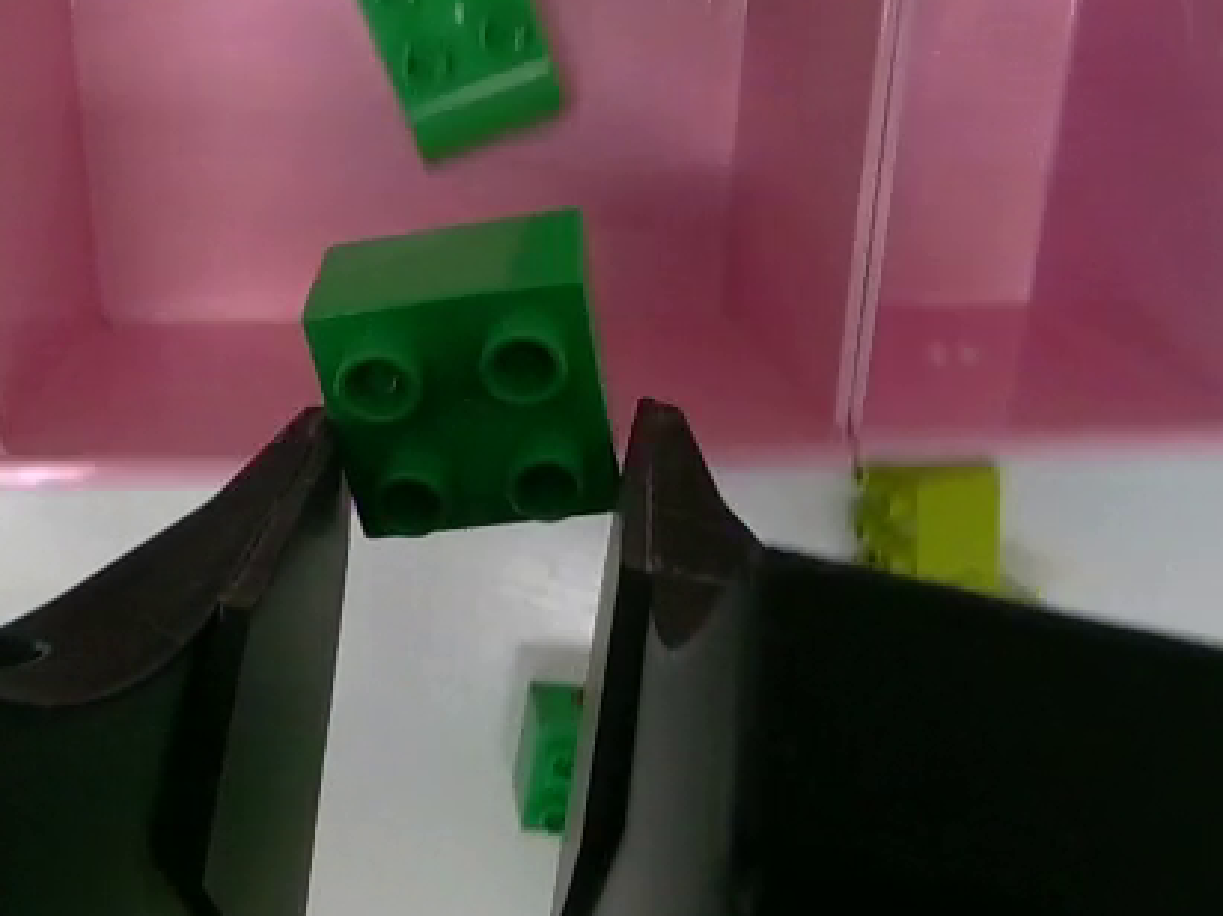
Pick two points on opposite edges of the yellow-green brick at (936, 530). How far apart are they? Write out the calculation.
Physical size: about 3.5 cm
Edges: (855, 533), (1001, 529)
Size in the image = sqrt((1001 - 855)^2 + (533 - 529)^2) = 146 px
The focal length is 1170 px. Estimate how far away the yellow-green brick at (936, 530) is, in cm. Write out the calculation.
Depth = focal length * physical size / size in the image = 1170 * 3.5 / 146 = 28.0 cm
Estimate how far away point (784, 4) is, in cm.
22.7
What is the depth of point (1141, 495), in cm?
29.4
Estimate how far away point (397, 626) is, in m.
0.291
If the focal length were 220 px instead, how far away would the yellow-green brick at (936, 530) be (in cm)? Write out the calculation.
Depth = focal length * physical size / size in the image = 220 * 3.5 / 146 = 5.3 cm
